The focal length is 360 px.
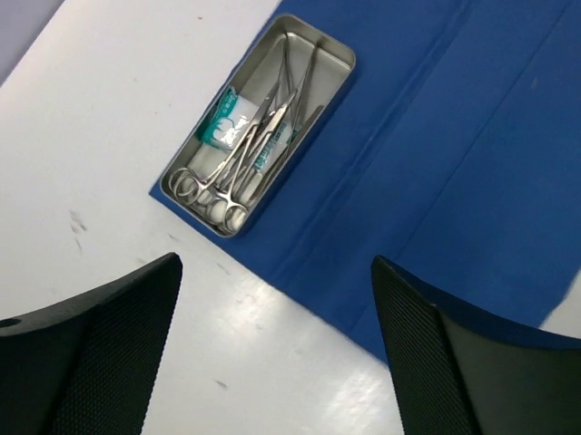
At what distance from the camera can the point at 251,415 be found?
0.32 meters

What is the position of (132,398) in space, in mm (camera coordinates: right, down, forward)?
(-45, 51, 101)

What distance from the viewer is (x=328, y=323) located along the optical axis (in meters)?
0.32

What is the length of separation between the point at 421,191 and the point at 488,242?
0.234 ft

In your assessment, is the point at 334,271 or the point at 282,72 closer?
the point at 334,271

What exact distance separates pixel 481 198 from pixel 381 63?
0.505 ft

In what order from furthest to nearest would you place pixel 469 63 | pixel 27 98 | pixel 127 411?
1. pixel 27 98
2. pixel 469 63
3. pixel 127 411

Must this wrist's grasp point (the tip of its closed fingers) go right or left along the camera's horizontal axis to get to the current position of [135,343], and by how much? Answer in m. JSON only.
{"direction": "left", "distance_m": 0.038}

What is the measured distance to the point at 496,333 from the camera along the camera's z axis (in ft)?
0.24

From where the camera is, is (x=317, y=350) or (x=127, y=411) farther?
(x=317, y=350)

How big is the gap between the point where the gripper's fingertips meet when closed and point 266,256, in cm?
18.1

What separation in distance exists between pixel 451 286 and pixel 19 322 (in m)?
0.30

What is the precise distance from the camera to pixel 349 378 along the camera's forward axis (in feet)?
1.01

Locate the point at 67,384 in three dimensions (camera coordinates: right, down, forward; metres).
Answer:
(-0.045, 0.034, 0.072)

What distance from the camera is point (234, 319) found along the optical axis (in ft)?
1.07

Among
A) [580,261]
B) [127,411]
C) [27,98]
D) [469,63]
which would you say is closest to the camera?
[127,411]

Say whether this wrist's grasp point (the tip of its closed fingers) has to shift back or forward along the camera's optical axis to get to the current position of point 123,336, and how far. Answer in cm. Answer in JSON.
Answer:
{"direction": "back", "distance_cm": 5.5}

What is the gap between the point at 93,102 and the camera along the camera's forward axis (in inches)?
14.50

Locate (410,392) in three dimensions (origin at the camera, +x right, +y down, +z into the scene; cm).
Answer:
(3.3, 4.7, 9.6)

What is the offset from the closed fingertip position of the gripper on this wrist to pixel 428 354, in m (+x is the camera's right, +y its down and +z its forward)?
(0.039, 0.015, -0.065)

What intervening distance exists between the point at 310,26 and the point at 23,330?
33.4cm

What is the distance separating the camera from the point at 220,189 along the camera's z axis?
0.34 meters

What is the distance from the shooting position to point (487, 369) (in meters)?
0.06

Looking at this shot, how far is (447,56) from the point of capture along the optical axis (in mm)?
324

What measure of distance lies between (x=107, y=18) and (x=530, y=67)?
16.59 inches

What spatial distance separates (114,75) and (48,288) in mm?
229
